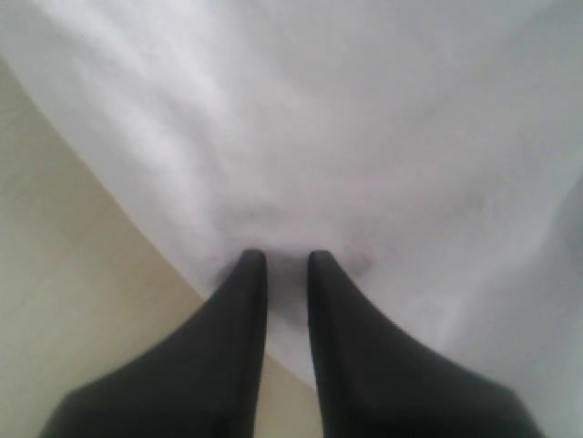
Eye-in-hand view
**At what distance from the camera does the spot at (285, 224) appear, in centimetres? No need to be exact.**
13 centimetres

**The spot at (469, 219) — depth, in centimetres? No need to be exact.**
14 centimetres

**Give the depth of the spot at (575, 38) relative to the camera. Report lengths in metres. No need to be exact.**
0.13 metres

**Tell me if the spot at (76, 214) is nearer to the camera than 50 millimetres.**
No

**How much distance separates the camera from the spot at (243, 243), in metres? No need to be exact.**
0.13 metres

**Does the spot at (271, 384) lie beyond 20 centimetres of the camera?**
No

